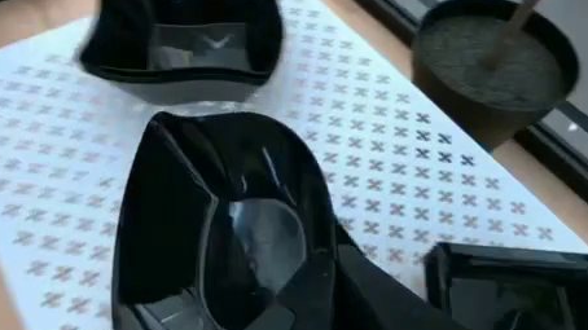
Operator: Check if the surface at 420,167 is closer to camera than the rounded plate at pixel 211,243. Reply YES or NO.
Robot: NO.
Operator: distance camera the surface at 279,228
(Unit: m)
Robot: I'd estimate 0.145 meters.
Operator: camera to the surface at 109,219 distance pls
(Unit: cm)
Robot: I'd say 18.0 centimeters.
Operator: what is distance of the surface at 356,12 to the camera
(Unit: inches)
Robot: It's about 18.7 inches away.
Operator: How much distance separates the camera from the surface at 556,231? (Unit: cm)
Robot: About 18.5 centimeters from the camera.
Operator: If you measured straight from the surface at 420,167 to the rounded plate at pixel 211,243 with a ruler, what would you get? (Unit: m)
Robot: Close to 0.107 meters.
